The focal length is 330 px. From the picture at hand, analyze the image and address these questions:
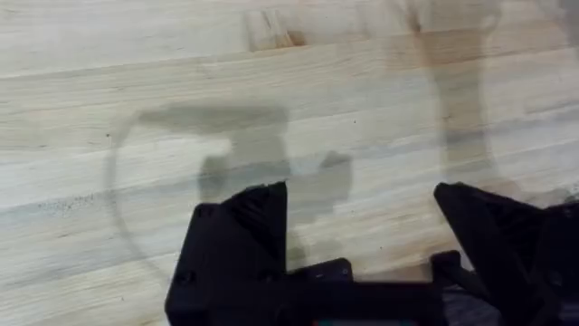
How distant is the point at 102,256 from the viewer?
39.1 centimetres

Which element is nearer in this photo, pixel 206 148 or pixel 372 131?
pixel 206 148

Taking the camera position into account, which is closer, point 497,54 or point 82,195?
point 82,195

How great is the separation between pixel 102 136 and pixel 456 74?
470mm

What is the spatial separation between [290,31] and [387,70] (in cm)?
14.1

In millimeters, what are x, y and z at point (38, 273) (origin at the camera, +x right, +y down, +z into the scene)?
(-285, 122, 378)

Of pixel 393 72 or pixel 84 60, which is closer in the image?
pixel 84 60

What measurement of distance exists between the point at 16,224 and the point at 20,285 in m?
0.072

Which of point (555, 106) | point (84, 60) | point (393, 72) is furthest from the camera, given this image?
point (555, 106)

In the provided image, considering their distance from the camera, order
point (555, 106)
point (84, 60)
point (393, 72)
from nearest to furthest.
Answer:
point (84, 60), point (393, 72), point (555, 106)

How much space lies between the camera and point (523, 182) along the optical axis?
51.2 cm

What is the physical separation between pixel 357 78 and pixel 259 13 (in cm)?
15.0

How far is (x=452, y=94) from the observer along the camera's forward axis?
0.470 meters

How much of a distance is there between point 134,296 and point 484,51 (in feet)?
1.890

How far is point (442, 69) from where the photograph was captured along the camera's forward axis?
0.462 metres

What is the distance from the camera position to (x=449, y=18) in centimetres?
45.6

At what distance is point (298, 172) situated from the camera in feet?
1.419

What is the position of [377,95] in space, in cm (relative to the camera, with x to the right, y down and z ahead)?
(12.3, -9.6, 44.5)

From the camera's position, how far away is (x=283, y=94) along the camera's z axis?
0.418 metres

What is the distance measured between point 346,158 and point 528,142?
29.8 centimetres

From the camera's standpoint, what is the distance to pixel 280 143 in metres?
0.423

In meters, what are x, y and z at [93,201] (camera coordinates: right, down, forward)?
(-0.225, 0.041, 0.383)

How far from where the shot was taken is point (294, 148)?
428mm
